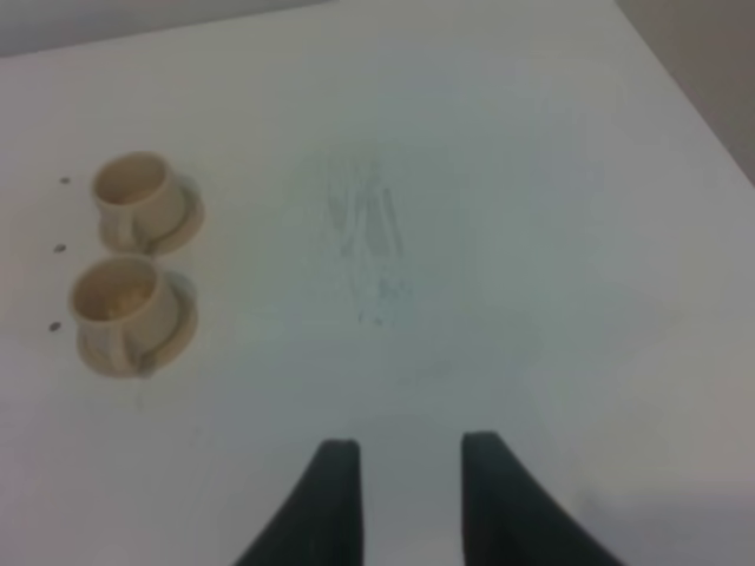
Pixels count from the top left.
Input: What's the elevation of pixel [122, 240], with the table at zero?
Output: 1.9 cm.
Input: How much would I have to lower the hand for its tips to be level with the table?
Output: 24.2 cm.
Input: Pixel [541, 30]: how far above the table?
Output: 0.0 cm.
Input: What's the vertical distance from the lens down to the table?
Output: 35.3 cm.
